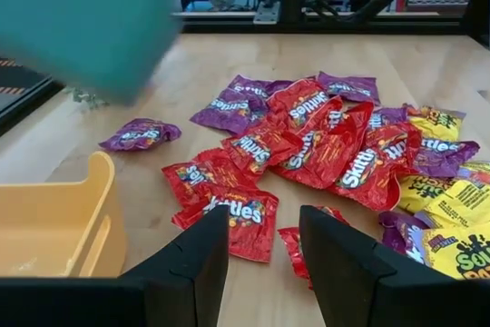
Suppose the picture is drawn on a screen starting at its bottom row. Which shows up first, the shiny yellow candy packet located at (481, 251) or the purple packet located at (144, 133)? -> the shiny yellow candy packet
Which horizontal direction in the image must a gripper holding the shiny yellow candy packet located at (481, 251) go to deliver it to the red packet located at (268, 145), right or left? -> left
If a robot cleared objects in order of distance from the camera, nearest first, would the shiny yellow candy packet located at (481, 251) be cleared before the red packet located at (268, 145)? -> yes
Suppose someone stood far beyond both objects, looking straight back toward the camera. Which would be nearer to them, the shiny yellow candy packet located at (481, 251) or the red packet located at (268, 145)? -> the red packet
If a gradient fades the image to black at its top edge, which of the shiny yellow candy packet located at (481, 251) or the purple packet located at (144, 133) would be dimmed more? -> the purple packet
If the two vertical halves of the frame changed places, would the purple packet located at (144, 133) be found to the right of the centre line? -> yes
